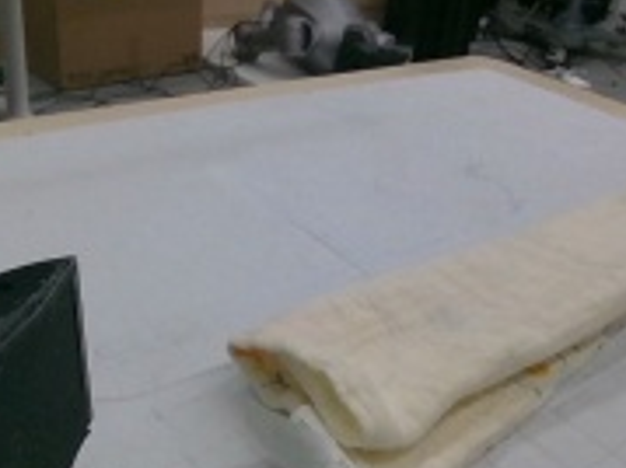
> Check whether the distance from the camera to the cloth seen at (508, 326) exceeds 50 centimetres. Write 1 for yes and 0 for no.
0
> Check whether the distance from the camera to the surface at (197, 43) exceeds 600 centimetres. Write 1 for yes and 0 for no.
0
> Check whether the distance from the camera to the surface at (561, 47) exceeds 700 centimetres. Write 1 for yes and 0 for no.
0
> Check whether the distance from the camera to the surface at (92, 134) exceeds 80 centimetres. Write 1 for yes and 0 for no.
0
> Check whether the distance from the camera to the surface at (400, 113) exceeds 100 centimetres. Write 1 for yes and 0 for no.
0
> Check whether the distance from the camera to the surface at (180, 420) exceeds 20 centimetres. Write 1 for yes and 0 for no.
1
